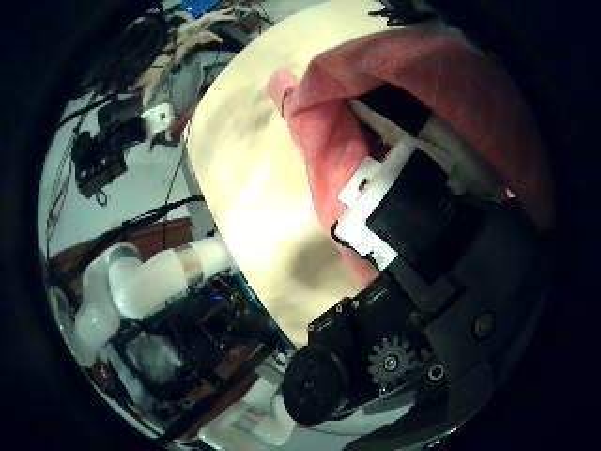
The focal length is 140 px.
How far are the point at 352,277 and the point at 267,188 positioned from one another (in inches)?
7.89

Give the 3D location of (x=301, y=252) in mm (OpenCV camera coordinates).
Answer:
(10, 52, 232)

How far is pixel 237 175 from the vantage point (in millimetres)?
266

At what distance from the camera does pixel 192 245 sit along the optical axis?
0.28 m

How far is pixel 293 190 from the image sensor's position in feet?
0.72

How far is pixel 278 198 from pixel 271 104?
174 millimetres

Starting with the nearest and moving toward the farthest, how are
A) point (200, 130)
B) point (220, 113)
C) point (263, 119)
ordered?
point (263, 119)
point (220, 113)
point (200, 130)

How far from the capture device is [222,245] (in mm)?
327

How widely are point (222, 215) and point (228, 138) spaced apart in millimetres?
175

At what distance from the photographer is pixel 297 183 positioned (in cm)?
21.3

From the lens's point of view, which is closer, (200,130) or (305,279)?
(305,279)

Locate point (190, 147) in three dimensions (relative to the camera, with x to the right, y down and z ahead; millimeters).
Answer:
(-326, -231, 344)

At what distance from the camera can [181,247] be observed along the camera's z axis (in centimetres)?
25.7

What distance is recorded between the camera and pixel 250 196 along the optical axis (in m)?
0.26

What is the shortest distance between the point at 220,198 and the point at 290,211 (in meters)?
0.18

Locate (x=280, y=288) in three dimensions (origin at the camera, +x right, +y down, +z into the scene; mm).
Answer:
(-29, 135, 269)

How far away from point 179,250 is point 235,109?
0.33 m

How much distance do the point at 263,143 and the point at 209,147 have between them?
0.603ft

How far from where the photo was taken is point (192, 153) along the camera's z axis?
0.34 m

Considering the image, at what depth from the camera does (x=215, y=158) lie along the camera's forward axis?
0.29 meters

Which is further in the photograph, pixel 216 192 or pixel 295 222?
pixel 216 192

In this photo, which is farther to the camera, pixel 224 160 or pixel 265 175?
pixel 224 160

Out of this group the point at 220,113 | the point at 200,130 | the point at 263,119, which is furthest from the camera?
the point at 200,130
